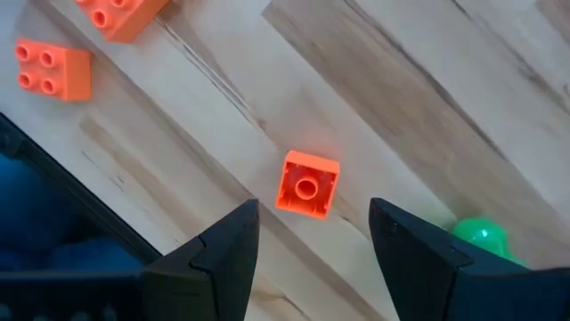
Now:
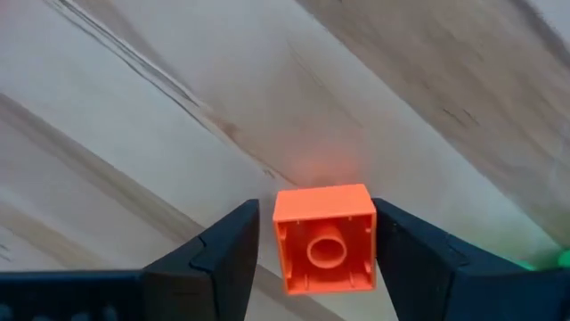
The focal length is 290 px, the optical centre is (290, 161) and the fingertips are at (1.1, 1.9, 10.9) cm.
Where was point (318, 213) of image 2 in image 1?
[308, 164]
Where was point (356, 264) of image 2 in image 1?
[320, 202]
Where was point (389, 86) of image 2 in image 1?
[353, 108]
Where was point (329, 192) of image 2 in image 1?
[316, 158]
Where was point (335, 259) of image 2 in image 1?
[309, 194]
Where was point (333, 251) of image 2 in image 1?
[310, 190]
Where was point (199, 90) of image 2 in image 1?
[248, 100]
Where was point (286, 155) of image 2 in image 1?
[292, 139]
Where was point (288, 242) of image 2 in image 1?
[287, 175]
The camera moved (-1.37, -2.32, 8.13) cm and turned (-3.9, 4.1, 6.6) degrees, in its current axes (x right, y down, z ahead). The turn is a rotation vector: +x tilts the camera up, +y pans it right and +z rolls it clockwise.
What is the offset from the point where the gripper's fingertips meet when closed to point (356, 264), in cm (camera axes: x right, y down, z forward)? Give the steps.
Match in image 1: (320, 202)
Lens distortion: small
Without the rotation = (320, 202) rotated by (3.9, -4.1, -6.6) degrees = (302, 179)
Parallax in y = 179 - 264 = -85 px
Pixels from centre = 179 - 161 = 18 px
Depth = (focal length * move down - pixels from centre * move ahead) / parallax = (290 * (-2.32) - 18 * 8.13) / (-85) = (-672.8 - 146.34) / (-85) = -819.14 / (-85) = 9.6 cm
Right of the camera = (x - centre x) * depth / focal length = (356 - 290) * 9.6 / 290 = 2.2 cm
Down from the camera = (y - centre y) * depth / focal length = (264 - 161) * 9.6 / 290 = 3.4 cm
From the fingertips = (right, down, depth) - fingertips = (2.2, 3.4, 9.6) - (1.1, 1.9, 10.9) = (1.1, 1.5, -1.3) cm
Between the fingers? maybe
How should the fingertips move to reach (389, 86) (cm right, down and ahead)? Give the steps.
Match in image 1: (353, 108)
Lens distortion: small
Without the rotation = (353, 108) rotated by (3.9, -4.1, -6.6) degrees = (325, 82)
Parallax in x = 325 - 389 = -64 px
Pixels from centre = 325 - 290 = 35 px
Depth = (focal length * move right - pixels from centre * move ahead) / parallax = (290 * (-1.37) - 35 * 8.13) / (-64) = (-397.3 - 284.55) / (-64) = -681.85 / (-64) = 10.7 cm
Right of the camera = (x - centre x) * depth / focal length = (389 - 290) * 10.7 / 290 = 3.7 cm
Down from the camera = (y - centre y) * depth / focal length = (86 - 161) * 10.7 / 290 = -2.8 cm
From the fingertips = (right, down, depth) - fingertips = (3.7, -2.8, 10.7) - (1.1, 1.9, 10.9) = (2.6, -4.7, -0.2) cm
Between the fingers? no
